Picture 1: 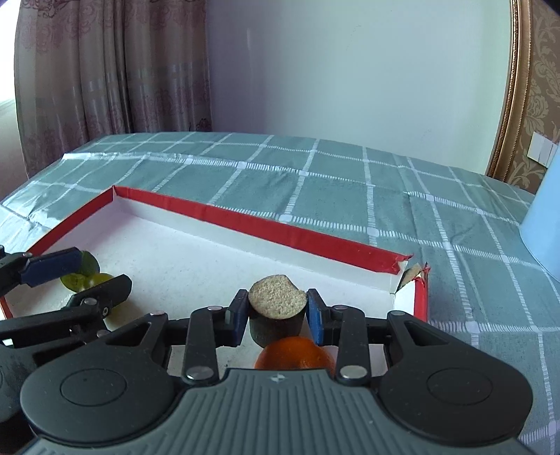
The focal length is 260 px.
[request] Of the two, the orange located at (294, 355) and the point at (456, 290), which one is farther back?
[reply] The point at (456, 290).
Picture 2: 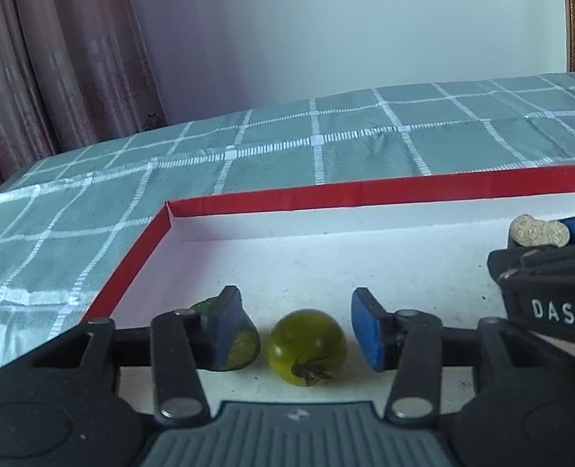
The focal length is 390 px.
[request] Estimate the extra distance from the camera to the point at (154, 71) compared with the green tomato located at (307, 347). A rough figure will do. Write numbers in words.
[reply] One thousand one millimetres.
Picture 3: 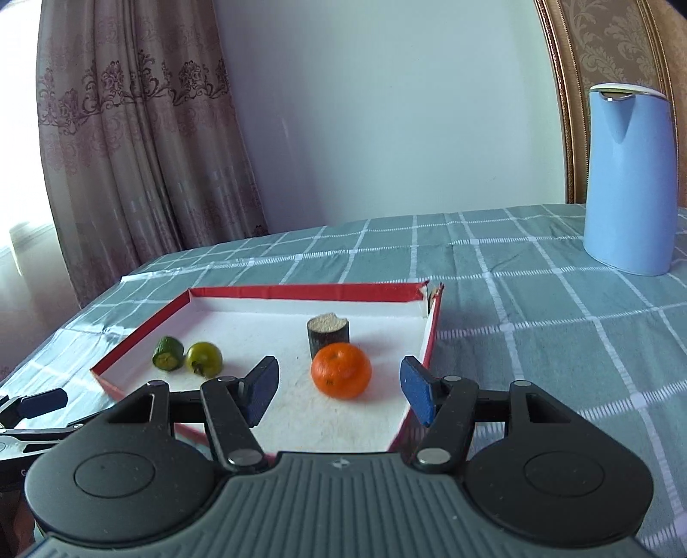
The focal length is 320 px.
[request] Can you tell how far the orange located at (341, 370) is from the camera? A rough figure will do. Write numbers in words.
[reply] Two hundred seventeen millimetres.
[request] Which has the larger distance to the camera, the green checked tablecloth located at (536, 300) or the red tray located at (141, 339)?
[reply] The red tray.
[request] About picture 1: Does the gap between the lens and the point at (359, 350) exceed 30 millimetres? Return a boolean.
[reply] True
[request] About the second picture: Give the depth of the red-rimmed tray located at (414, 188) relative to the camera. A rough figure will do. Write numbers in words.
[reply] Two hundred forty millimetres.
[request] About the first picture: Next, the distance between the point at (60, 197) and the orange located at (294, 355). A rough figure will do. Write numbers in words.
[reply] Four hundred twenty-six millimetres.
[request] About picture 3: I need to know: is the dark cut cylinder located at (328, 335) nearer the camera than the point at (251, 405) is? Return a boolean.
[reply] False
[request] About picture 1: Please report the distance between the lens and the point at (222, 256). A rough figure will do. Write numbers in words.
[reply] Two hundred twenty-three millimetres.
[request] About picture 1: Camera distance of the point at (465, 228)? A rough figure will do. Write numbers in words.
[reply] Two hundred sixty-seven millimetres.
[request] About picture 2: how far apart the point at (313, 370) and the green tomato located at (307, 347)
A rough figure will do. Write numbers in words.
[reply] Ten millimetres.
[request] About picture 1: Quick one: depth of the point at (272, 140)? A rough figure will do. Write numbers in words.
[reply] Four hundred seventy-four millimetres.
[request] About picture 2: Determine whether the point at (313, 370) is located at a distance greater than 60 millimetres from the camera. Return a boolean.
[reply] True
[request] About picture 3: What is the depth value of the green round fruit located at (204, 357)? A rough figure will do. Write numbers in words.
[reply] Two hundred sixty-seven millimetres.
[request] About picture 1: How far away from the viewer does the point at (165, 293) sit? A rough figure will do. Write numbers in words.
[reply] One hundred eighty-eight millimetres.
